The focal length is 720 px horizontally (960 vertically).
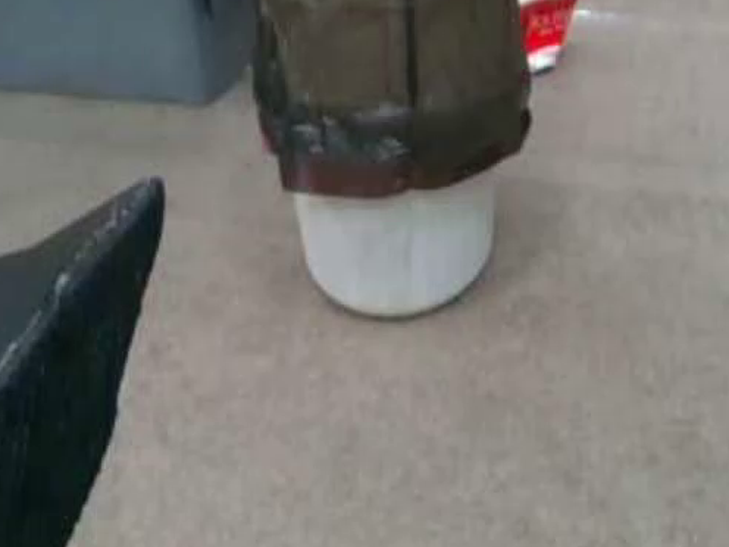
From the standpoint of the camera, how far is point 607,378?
587 millimetres

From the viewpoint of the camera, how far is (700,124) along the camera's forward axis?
858 mm

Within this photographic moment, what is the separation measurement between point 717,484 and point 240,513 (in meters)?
0.337

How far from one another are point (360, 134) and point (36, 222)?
1.576ft

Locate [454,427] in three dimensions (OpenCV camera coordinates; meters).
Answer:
(0.071, 0.089, 0.568)

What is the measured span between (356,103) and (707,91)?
22.64 inches

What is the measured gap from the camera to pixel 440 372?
0.611 metres

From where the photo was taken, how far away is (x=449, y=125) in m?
0.568

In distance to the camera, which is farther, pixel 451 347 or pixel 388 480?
pixel 451 347

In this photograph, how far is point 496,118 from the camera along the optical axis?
0.593 m

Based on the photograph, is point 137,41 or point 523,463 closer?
point 523,463

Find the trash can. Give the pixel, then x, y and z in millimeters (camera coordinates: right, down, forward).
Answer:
[390,94], at (21, -103, 554)

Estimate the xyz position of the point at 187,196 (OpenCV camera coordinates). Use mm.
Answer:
(-207, -68, 860)

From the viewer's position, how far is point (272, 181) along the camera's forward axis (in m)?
0.863

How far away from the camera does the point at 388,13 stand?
0.520m

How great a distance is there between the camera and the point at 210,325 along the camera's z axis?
68.2 cm

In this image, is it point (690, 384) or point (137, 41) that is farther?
point (137, 41)

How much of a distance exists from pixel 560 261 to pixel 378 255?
0.190 meters
